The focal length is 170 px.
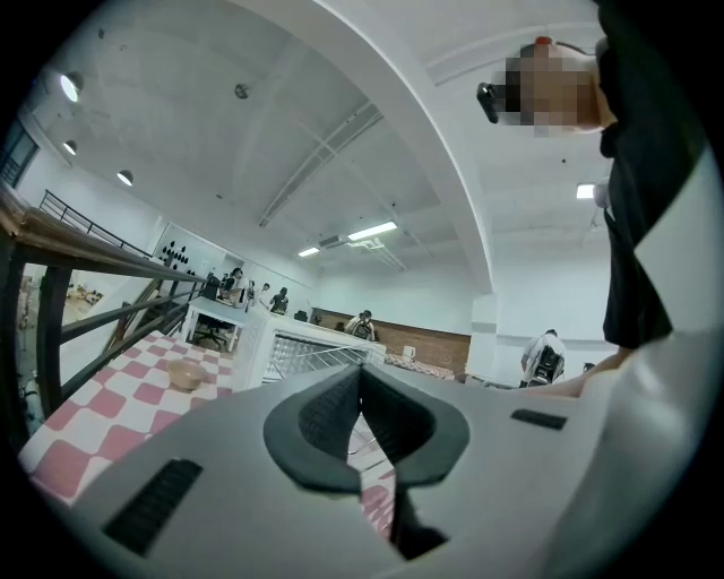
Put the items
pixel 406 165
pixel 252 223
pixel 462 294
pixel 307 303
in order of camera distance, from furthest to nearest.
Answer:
1. pixel 307 303
2. pixel 252 223
3. pixel 462 294
4. pixel 406 165

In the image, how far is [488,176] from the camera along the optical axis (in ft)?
6.147

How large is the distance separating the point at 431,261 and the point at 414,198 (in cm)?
159.0

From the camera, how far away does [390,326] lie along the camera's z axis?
392.8 centimetres

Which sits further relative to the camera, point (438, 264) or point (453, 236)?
point (438, 264)

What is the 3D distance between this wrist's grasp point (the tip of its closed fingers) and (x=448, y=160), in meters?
1.263

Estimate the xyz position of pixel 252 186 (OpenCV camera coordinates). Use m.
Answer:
(-2.648, -2.468, 3.503)

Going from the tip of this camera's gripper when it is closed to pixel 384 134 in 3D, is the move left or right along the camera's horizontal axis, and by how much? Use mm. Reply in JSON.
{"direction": "right", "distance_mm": 324}

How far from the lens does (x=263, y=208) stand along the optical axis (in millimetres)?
4410

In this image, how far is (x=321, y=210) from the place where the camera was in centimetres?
391.8

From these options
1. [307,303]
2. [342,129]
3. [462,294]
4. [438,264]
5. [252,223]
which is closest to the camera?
[342,129]

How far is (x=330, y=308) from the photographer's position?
18.254ft

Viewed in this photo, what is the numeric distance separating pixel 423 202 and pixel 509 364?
3118 millimetres

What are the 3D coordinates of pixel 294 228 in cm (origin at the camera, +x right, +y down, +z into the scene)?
(-206.0, -178.8, 512.7)

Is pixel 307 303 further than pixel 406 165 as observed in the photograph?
Yes

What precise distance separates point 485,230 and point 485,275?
667 mm

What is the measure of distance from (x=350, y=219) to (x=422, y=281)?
2.252 m

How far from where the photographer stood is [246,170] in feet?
9.886

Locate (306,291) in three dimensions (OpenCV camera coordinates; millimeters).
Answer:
(-1981, 242, 6194)

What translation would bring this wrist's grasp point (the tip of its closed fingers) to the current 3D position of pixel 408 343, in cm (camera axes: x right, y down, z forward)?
(106.1, 120.6, 336.3)

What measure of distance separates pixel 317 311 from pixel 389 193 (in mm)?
4609

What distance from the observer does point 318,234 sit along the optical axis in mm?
5110

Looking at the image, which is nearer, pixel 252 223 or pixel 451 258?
pixel 451 258

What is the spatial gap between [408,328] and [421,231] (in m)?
2.116

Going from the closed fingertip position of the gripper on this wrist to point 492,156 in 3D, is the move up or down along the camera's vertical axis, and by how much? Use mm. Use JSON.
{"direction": "up", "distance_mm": 1749}

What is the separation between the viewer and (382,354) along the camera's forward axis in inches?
22.49

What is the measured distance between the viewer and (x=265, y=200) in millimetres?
4011
